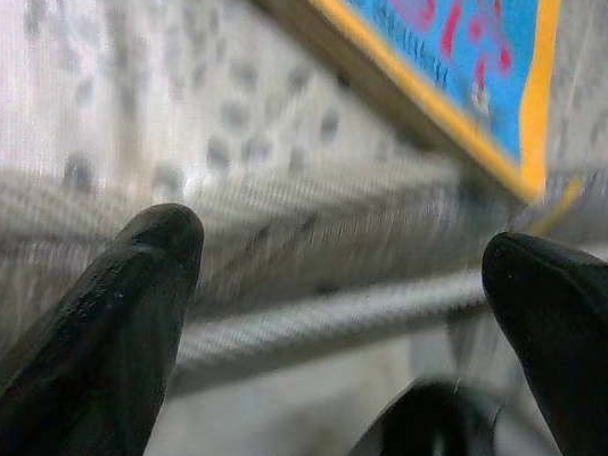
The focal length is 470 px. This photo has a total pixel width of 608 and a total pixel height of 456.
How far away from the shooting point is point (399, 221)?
0.149m

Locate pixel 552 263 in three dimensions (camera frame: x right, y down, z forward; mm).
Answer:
(42, 6, 77)

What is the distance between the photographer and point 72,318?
63 mm

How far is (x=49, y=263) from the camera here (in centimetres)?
10.6

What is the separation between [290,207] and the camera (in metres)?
0.131

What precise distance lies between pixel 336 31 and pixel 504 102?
0.073 metres

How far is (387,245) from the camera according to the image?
0.519 feet

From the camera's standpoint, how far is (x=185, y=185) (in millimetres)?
118

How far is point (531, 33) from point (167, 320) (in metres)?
0.196

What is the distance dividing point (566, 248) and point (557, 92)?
146 mm

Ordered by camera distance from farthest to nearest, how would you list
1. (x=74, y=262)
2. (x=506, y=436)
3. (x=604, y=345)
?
1. (x=506, y=436)
2. (x=74, y=262)
3. (x=604, y=345)

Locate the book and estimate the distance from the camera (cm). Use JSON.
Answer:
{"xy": [440, 21], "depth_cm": 16.0}

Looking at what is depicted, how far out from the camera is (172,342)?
0.092 metres

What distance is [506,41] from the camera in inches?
7.15

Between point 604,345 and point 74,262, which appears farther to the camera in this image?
point 74,262

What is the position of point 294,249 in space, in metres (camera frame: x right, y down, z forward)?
(-0.003, 0.007, 0.142)

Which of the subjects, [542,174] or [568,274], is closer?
[568,274]
